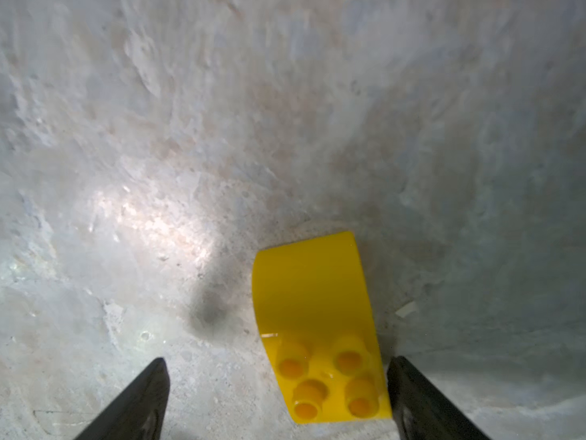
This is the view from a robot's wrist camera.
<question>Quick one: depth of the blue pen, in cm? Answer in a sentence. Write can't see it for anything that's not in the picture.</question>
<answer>can't see it</answer>
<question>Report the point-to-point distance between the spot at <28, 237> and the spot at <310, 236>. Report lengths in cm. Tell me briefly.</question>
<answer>About 10.7 centimeters apart.</answer>
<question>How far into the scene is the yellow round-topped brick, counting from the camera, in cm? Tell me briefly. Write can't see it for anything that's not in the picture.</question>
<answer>7.6 centimeters, roughly.</answer>
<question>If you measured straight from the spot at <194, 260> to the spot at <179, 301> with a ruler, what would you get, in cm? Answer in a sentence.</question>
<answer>I get 1.9 centimeters.</answer>
